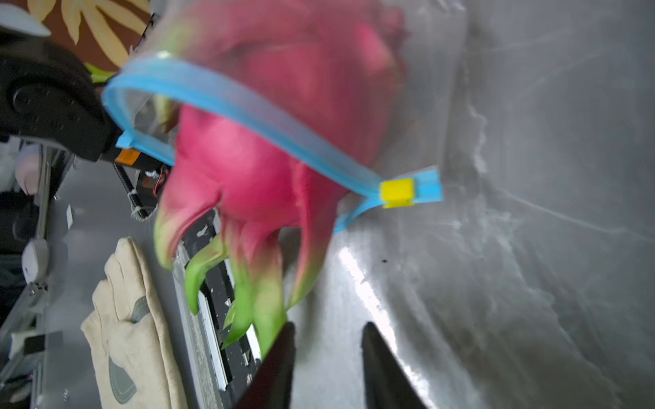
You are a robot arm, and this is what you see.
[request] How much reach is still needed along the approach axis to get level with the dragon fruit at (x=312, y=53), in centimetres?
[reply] 3.1
